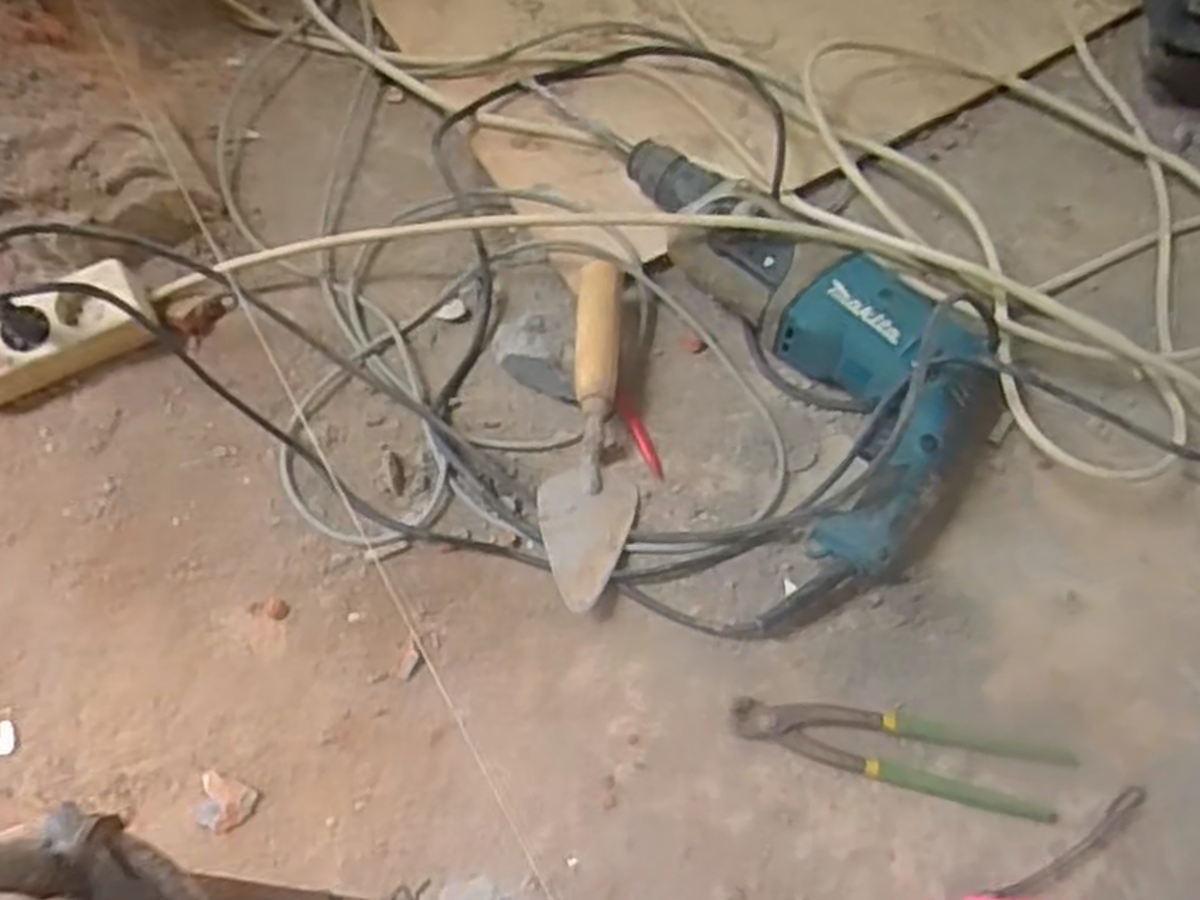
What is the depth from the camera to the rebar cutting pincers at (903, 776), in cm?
63.2
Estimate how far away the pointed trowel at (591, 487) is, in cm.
70.3
